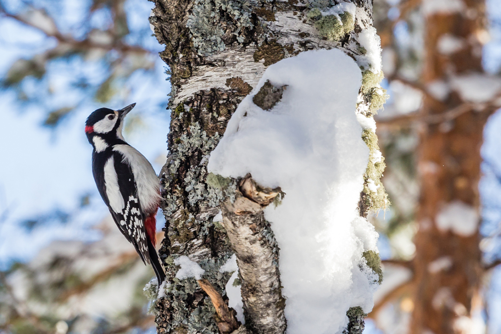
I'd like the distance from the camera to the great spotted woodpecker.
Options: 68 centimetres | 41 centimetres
68 centimetres
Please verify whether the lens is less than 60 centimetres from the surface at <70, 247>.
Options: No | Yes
No
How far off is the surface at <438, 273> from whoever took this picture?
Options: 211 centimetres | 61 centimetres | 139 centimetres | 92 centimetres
92 centimetres
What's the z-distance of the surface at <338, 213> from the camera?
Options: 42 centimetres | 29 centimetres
42 centimetres
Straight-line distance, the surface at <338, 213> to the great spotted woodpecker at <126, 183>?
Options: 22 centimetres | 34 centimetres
34 centimetres
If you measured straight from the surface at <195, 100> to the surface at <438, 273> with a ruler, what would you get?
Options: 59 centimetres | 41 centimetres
59 centimetres
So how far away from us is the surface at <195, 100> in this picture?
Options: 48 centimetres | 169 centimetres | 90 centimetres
48 centimetres
